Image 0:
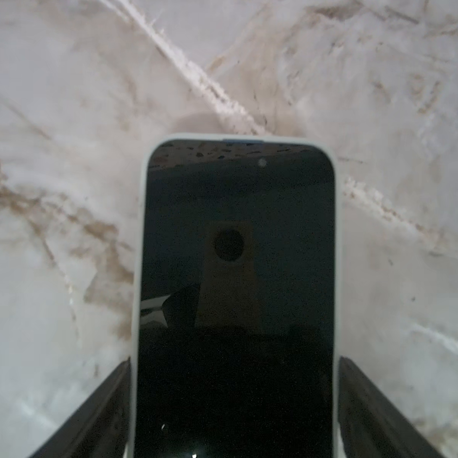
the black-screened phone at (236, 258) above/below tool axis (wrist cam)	Up: 0.036 m.
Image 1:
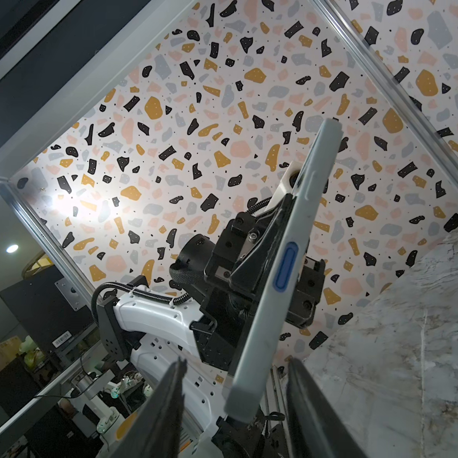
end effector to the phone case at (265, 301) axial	0.017 m.
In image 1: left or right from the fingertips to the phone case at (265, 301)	Right.
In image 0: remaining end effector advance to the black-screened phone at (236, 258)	0.016 m.
